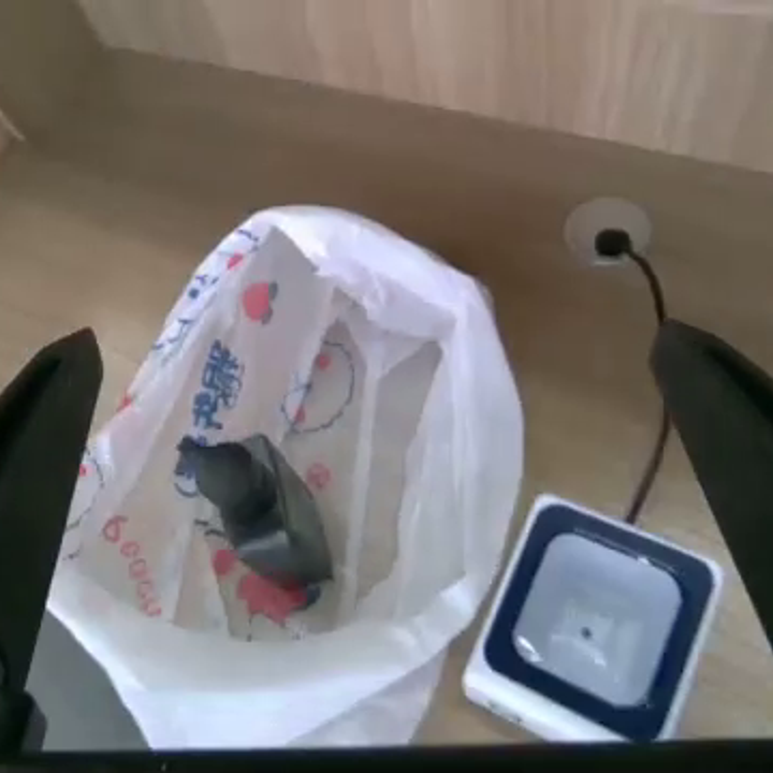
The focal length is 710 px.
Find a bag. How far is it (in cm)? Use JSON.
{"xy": [327, 351], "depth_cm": 49.6}
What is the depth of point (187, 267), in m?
0.578
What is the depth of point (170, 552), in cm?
43.9
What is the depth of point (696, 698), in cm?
35.8
